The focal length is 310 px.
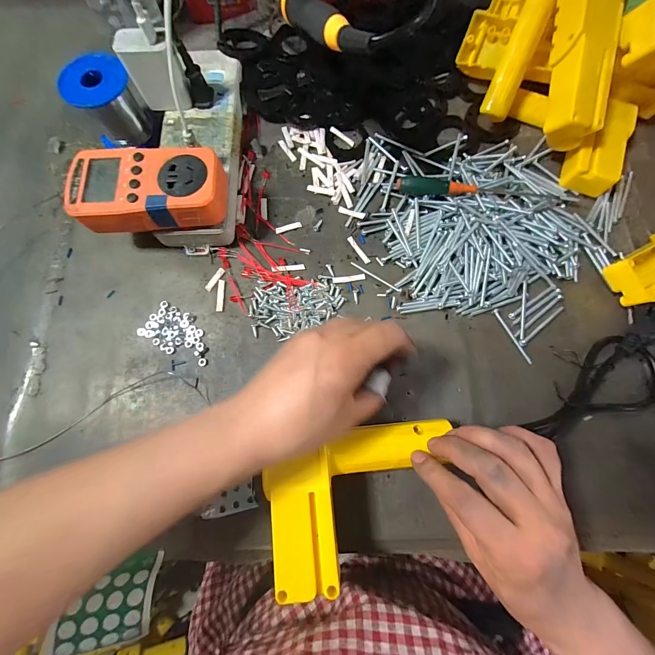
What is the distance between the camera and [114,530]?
15.2 cm

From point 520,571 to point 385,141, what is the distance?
392 millimetres

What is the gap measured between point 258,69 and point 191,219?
228mm

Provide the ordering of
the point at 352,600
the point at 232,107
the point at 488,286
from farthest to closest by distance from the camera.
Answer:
the point at 232,107, the point at 488,286, the point at 352,600

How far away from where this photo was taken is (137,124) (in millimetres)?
359

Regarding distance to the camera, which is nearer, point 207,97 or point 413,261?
point 413,261

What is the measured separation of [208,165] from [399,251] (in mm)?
193

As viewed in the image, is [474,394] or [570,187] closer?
[474,394]

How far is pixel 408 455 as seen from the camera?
22.8 cm

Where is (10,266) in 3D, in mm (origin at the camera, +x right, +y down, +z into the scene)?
(-343, -66, 334)

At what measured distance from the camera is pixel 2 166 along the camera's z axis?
0.36m

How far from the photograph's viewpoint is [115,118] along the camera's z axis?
13.95 inches

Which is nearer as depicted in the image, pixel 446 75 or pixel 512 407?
pixel 512 407

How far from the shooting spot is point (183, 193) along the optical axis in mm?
267

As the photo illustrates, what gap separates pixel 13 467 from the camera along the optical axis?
0.913 ft

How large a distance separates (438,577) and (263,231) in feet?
1.26

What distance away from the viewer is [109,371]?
294 mm

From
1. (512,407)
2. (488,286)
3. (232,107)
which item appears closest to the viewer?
(512,407)

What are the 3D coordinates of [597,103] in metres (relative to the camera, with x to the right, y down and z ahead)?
(0.250, -0.207, 0.286)

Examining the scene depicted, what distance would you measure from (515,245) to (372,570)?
332mm

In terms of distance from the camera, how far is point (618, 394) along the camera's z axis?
0.28m

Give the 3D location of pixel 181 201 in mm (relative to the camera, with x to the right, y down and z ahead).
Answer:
(-125, -108, 265)

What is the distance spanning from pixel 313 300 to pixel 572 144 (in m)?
0.31
